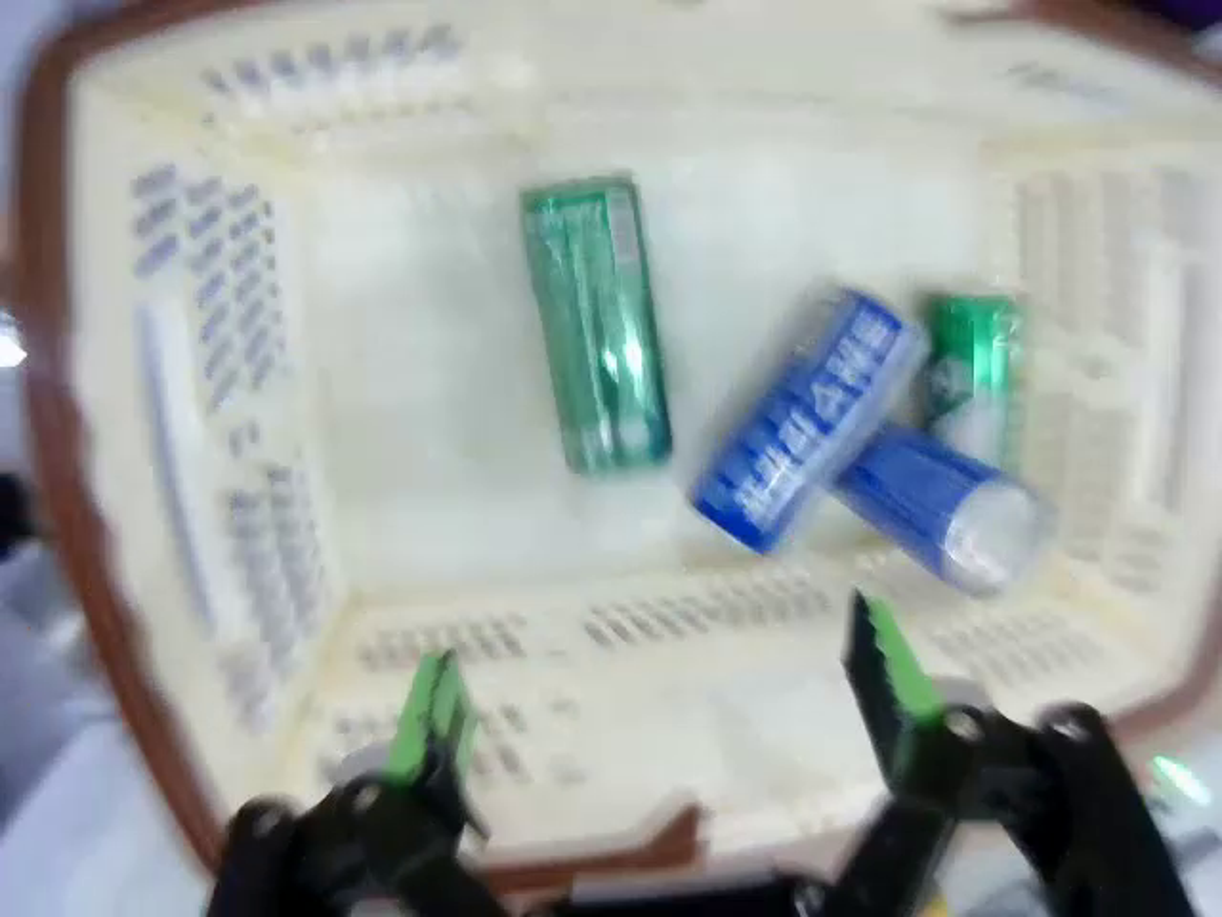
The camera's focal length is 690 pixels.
[request] From end to end, how long is one of the cans, in m?
[reply] ~0.129 metres
[request] One of the cans less wide than 0.08 metres? Write 1 for yes and 0 for no.
[reply] 1
